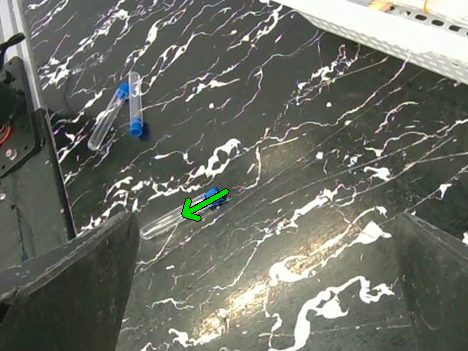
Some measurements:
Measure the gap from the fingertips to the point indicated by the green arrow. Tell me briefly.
Estimated at 261 millimeters.

